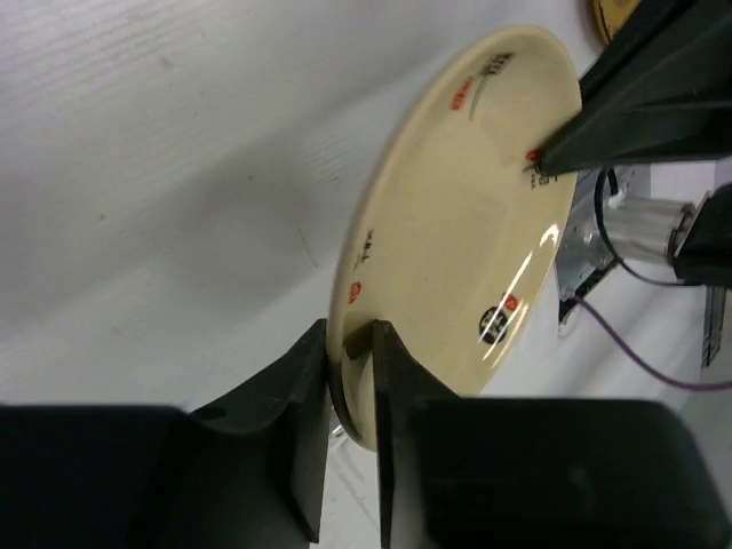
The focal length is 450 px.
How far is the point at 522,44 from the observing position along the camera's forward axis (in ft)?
0.43

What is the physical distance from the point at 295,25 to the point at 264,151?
0.223ft

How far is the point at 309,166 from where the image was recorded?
0.26m

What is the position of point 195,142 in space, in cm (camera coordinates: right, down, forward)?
(-8.7, -6.9, 22.1)

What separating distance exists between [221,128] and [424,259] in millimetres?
132

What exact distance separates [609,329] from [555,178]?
1.504 ft

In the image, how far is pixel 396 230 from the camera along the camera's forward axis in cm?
14.7

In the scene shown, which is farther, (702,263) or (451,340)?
(702,263)

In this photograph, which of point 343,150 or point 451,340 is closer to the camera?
point 451,340

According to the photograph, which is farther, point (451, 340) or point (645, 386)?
point (645, 386)

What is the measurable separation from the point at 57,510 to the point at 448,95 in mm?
131

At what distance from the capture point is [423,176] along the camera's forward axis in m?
0.15

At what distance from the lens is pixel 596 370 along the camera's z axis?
0.59 metres

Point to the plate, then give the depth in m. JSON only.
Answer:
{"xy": [459, 219], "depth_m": 0.176}

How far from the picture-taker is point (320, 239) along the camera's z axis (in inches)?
11.06

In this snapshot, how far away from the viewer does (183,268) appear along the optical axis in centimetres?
23.4

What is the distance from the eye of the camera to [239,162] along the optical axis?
0.24 m

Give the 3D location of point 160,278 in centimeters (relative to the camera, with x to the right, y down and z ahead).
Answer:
(-10.7, -0.1, 22.8)
